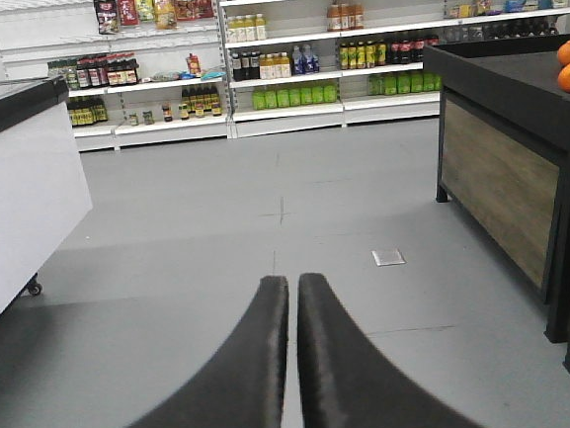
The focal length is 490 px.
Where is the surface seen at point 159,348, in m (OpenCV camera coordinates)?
(-0.412, 0.441, 1.644)

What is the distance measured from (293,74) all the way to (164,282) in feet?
8.058

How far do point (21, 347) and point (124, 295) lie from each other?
38.6 centimetres

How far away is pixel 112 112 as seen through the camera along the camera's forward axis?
13.788 feet

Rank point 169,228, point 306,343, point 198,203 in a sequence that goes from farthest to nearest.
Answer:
point 198,203
point 169,228
point 306,343

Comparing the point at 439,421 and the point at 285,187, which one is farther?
the point at 285,187

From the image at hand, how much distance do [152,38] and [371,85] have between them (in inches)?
73.55

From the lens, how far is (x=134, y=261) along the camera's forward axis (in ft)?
7.242

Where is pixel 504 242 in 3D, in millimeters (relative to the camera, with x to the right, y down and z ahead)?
(776, 101, 1748)

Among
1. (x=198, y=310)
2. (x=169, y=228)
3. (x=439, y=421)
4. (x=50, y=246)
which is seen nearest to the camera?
(x=439, y=421)

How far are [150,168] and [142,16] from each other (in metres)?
1.379

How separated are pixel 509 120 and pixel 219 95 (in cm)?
297.9

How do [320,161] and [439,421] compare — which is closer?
[439,421]

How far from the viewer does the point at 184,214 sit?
8.676 ft

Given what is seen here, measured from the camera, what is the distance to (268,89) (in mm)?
4040

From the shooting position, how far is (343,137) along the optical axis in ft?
12.084

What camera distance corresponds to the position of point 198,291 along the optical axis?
6.359 feet

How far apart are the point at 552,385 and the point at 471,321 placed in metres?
0.316

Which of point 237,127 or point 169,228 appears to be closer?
point 169,228

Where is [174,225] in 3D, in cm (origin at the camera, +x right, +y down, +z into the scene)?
(-56.8, 6.0, 252.2)

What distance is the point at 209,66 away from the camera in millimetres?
4126

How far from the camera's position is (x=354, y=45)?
389.8 cm

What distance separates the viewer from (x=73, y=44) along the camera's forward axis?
13.257ft
